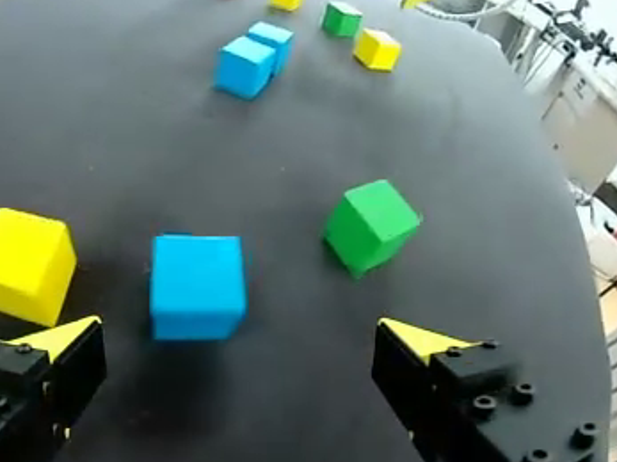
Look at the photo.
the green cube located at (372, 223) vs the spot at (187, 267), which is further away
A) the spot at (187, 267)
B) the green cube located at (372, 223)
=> B
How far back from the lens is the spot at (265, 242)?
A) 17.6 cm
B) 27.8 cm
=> A
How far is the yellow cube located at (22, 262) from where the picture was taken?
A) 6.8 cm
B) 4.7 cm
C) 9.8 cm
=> C
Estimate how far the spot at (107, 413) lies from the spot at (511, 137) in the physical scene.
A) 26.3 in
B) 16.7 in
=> B
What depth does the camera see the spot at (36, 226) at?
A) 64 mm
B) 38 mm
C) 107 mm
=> C
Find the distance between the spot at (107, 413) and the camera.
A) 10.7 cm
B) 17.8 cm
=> A
